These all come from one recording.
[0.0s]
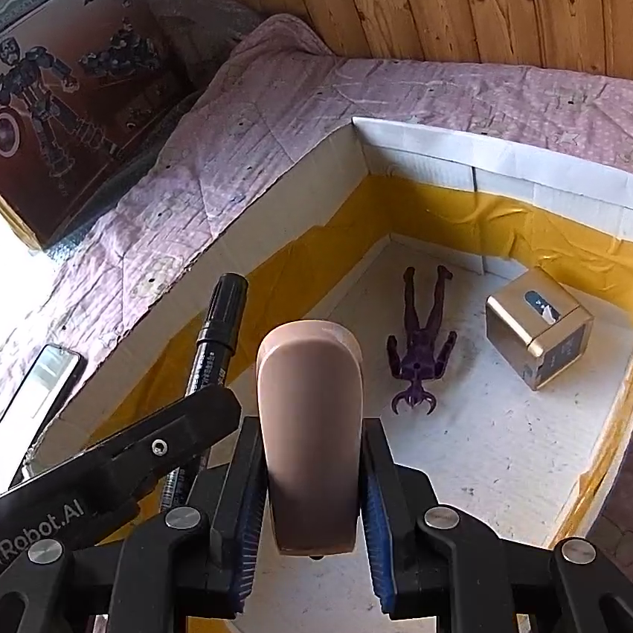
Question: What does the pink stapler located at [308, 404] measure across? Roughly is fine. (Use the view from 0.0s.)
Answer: 2 cm

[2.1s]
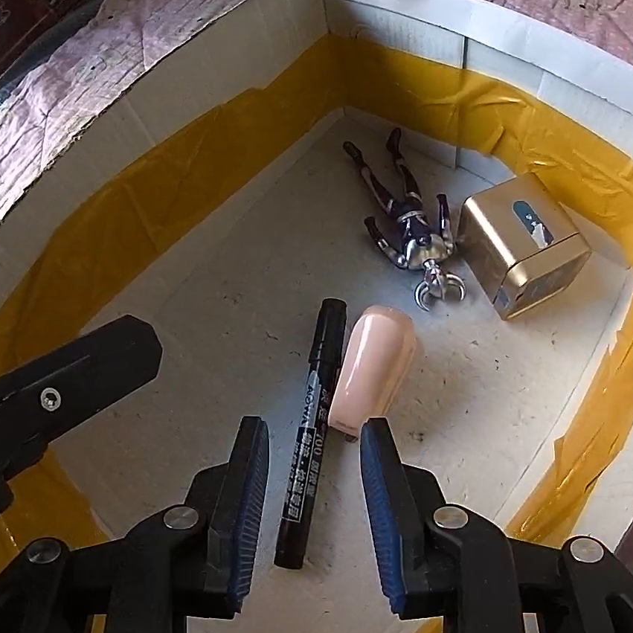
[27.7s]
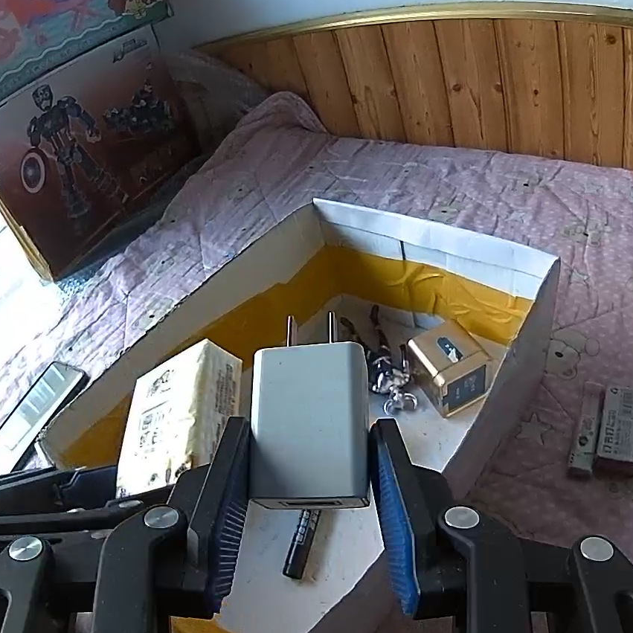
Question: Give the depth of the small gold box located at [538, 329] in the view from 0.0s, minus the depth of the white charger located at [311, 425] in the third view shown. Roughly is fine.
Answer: 12 cm

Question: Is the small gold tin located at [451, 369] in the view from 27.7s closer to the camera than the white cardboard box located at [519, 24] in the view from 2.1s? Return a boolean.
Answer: False

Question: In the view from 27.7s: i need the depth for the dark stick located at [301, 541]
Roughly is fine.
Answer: 28 cm

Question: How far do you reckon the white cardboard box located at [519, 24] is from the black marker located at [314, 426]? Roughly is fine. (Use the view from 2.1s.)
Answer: 21 cm

